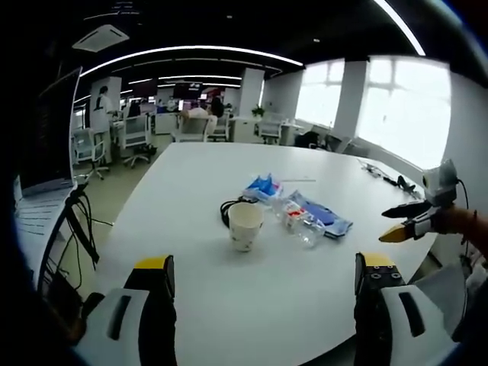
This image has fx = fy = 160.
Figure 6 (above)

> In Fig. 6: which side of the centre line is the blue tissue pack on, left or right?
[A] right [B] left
[A]
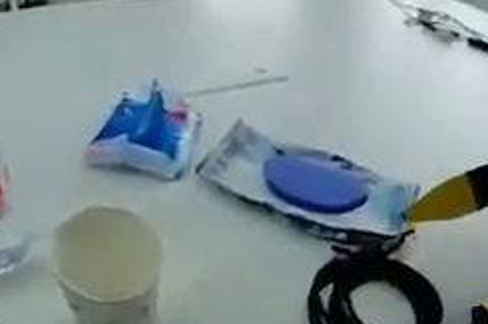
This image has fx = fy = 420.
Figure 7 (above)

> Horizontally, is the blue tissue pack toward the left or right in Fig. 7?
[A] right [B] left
[B]
